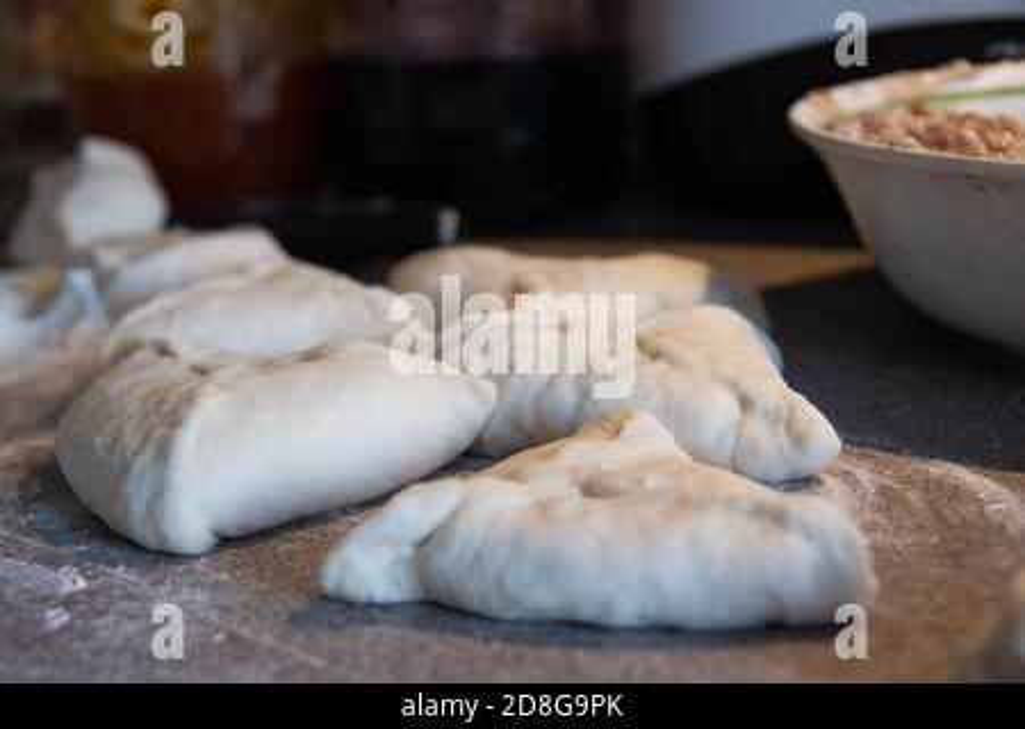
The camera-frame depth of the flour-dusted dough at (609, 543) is 41.3 centimetres.
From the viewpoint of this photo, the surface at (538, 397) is 50.0 centimetres away.
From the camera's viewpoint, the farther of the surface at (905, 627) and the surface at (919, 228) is the surface at (919, 228).
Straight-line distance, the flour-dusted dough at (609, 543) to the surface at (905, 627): 6.2 centimetres.
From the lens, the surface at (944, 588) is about 42.7 centimetres away.
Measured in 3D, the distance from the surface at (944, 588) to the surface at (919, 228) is 14.0 centimetres.
